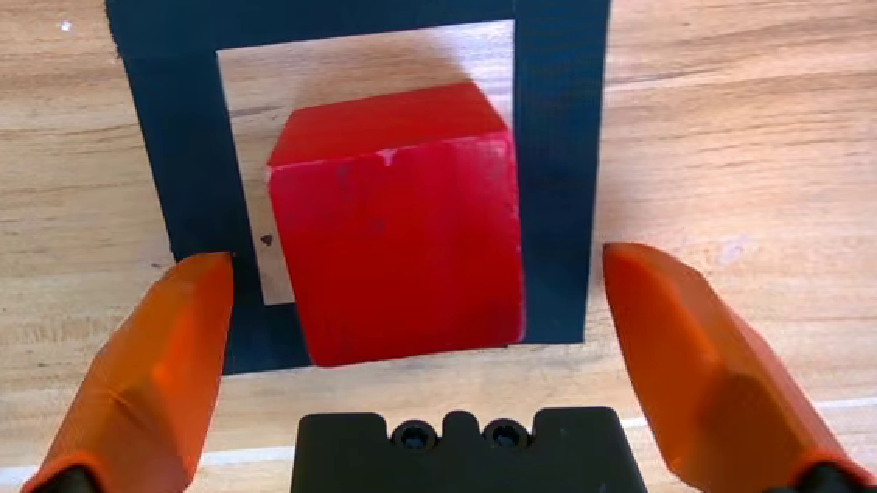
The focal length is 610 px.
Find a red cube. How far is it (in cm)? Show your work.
Location: (394, 185)
Opposite edges: (280, 238), (517, 210)
Span in pixels = √((517 − 280)² + (238 − 210)²) = 239 px
Physical span ≈ 4.0 cm
Depth = focal length × physical span ÷ span in pixels = 610 × 4.0 ÷ 239 = 10.2 cm
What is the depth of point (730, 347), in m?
0.10
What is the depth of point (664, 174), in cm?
14.2
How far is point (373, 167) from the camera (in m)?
0.10
